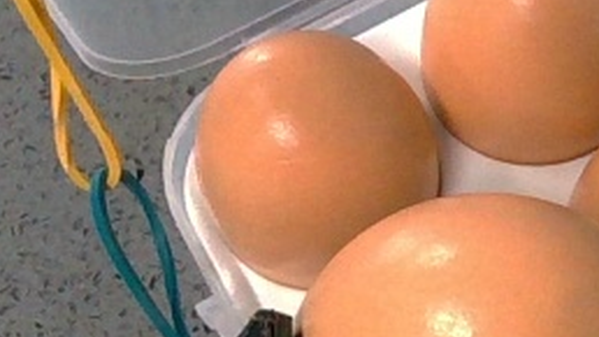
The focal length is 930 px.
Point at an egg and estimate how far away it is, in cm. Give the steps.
Location: (319, 145)
Opposite edges: (212, 212), (402, 78)
Size in pixels = √((402 - 212)² + (212 - 78)²) = 232 px
Physical size ≈ 3.9 cm
Distance = focal length · physical size / size in pixels = 930 · 3.9 / 232 = 15.6 cm
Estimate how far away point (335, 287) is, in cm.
9.8
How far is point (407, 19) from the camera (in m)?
0.183
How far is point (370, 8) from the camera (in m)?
0.183
